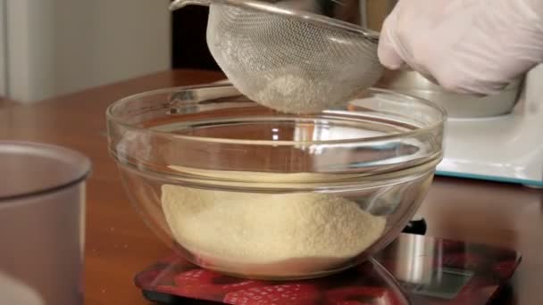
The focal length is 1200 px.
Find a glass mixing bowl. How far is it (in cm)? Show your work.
Pixel: (273, 176)
Endpoints: (121, 170), (429, 181)
Apparent span = sqrt((429 - 121)**2 + (181 - 170)**2) = 308 px
Actual span ~ 20.7 cm
Depth = focal length * actual span / apparent span = 1200 * 20.7 / 308 = 80.6 cm
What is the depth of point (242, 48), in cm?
95.8
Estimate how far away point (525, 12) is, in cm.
80.0
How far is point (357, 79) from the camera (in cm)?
95.5
